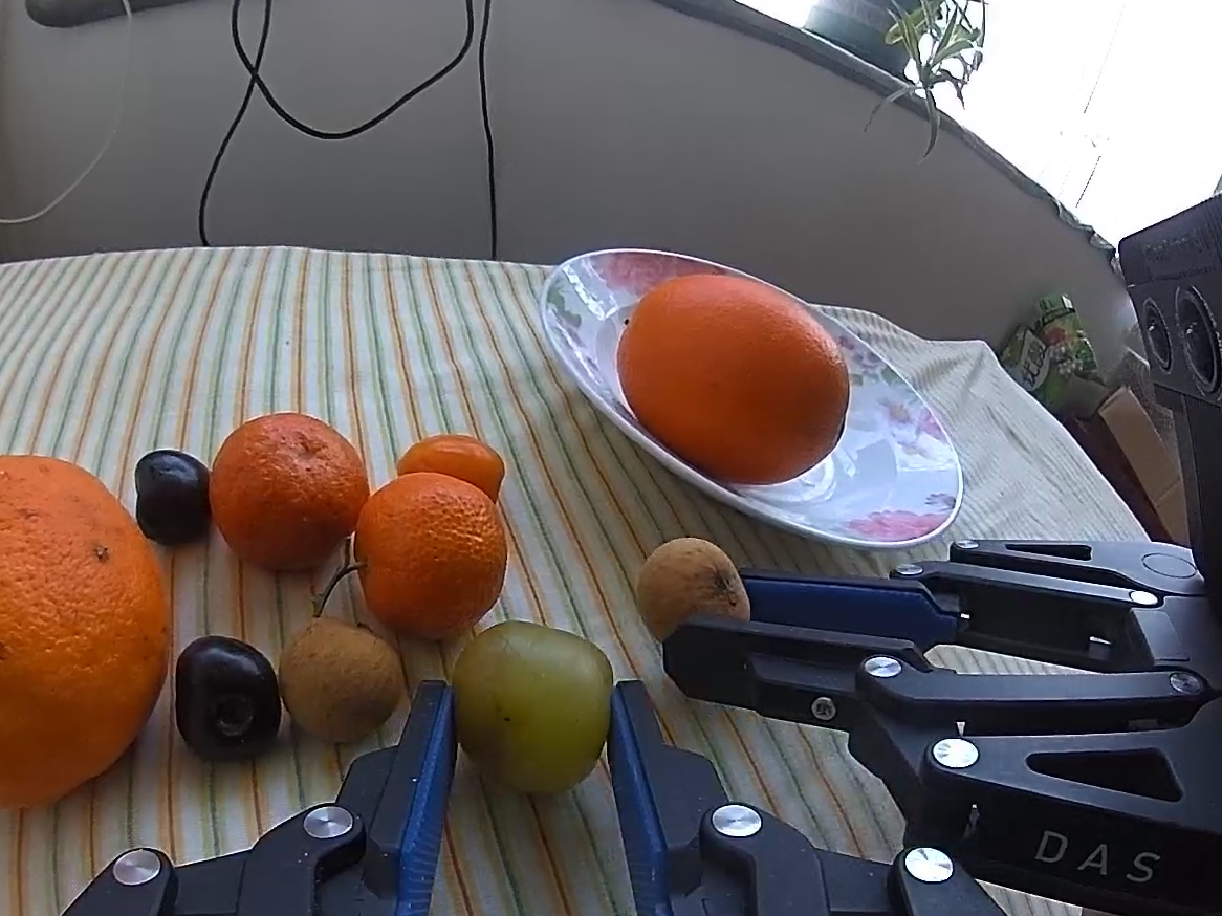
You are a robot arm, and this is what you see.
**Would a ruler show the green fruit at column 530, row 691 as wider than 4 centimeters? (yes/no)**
No.

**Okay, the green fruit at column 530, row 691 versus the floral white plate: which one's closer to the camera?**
green fruit

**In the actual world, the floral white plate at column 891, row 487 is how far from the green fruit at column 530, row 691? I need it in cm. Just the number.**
17.8

